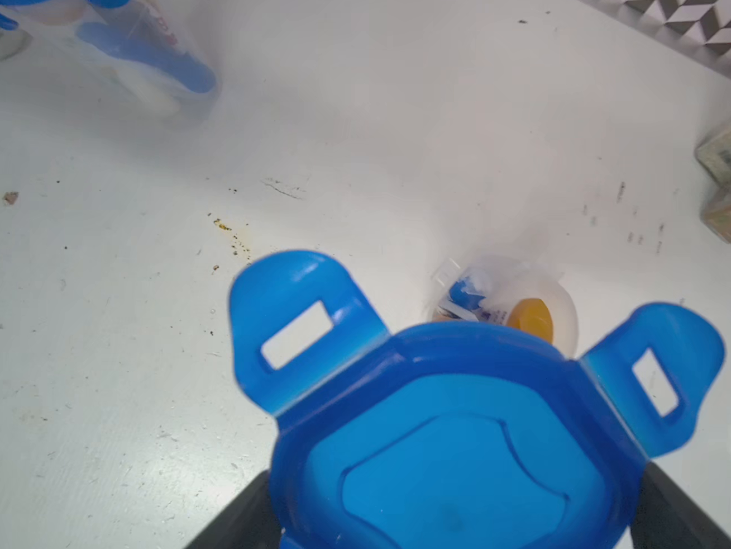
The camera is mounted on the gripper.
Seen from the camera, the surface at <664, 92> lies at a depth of 13.6 inches.
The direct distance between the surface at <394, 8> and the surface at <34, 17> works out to 10.5 inches.
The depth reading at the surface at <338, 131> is 13.7 inches.
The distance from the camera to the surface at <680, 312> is 3.2 inches.
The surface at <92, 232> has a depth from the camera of 13.6 inches.
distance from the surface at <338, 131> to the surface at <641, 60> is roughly 12.9 inches
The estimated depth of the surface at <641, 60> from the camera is 13.8 inches.
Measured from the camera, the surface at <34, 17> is 8.7 inches away.
